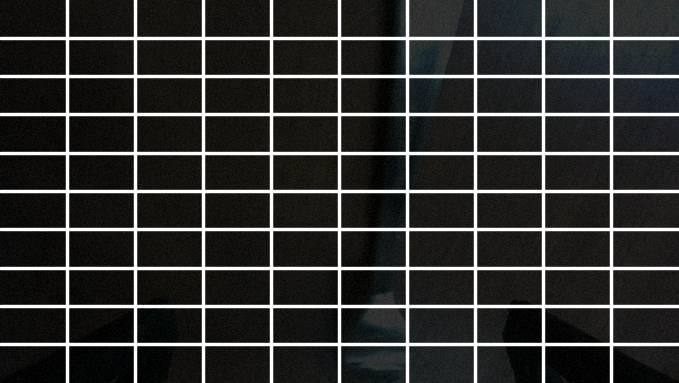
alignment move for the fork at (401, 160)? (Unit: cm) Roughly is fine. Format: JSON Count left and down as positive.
{"left_cm": -2, "down_cm": -3}
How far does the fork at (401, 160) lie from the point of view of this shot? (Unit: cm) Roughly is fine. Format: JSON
{"estimate_cm": 12}
